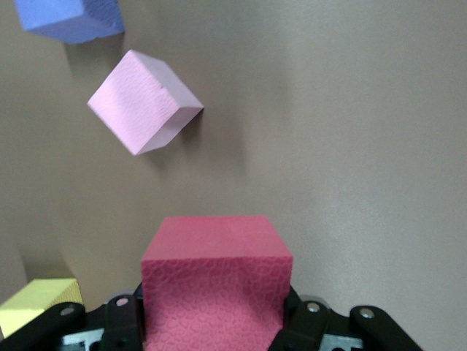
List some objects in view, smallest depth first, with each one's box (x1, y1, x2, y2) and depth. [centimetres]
pink foam cube: [142, 216, 293, 351]; 11.0 cm
pink foam cube: [88, 50, 203, 155]; 22.5 cm
blue foam cube: [15, 0, 125, 44]; 23.0 cm
yellow foam cube: [0, 279, 82, 338]; 34.2 cm

